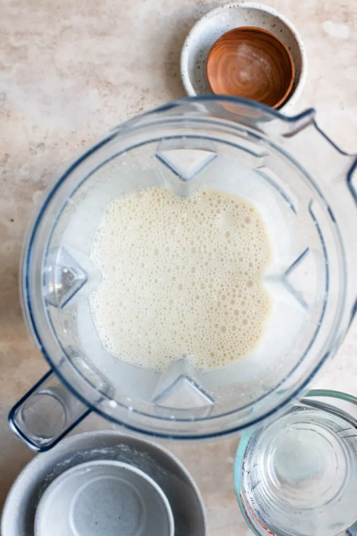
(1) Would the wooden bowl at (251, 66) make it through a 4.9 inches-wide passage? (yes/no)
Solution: Yes
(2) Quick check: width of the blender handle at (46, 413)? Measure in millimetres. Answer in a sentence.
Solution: The breadth of the blender handle at (46, 413) is about 36 millimetres.
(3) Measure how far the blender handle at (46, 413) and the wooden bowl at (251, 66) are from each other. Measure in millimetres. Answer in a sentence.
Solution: The wooden bowl at (251, 66) lies at a distance from the blender handle at (46, 413) of about 300 millimetres.
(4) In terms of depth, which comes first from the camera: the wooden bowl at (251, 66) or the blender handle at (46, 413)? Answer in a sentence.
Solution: Out of the wooden bowl at (251, 66) and the blender handle at (46, 413), closest to the camera is the blender handle.
